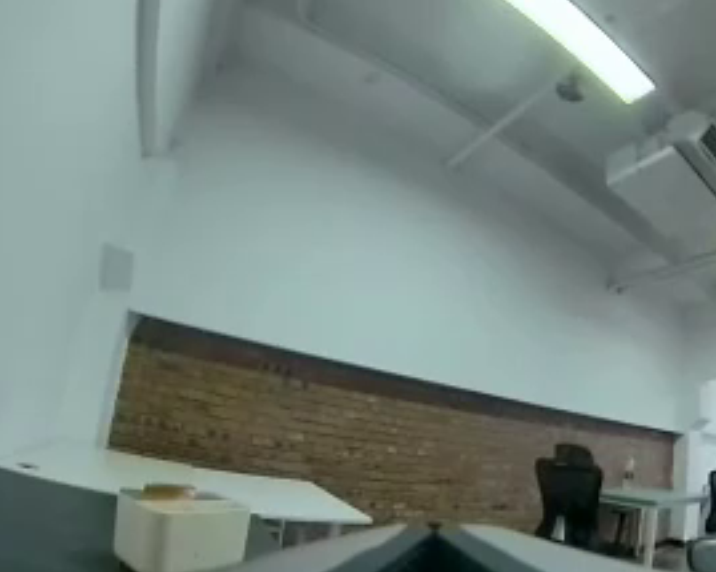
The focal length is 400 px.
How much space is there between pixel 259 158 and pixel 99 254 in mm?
987

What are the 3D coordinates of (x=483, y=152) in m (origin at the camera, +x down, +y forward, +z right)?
(-0.933, 2.636, 0.832)

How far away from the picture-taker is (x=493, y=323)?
258.2 cm

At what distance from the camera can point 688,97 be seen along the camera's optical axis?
77.03 inches

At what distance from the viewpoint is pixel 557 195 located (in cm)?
283.2

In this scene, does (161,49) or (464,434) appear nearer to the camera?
(161,49)

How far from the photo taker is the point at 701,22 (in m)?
1.536

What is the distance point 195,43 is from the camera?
1.667 m

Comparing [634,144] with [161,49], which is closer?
[161,49]

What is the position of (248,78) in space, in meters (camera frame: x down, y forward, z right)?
(-1.241, 2.329, -0.671)

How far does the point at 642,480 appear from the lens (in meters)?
3.004

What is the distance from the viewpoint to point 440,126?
8.302ft

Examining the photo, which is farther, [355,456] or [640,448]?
[640,448]

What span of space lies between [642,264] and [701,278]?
0.972m

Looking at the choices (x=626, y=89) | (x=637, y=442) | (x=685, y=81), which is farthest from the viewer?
(x=637, y=442)

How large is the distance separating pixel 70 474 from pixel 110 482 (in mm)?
118

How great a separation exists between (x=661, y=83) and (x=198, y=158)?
8.658 ft

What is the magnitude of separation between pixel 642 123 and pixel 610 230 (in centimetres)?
114.8

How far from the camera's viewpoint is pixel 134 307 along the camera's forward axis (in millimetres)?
1792

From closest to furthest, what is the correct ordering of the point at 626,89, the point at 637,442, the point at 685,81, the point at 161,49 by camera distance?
the point at 161,49 < the point at 626,89 < the point at 685,81 < the point at 637,442

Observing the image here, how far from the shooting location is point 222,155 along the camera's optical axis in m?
2.143

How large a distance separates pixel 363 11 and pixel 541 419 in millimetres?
2925

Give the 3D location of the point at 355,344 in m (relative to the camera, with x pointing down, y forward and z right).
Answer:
(0.316, 2.173, -0.019)
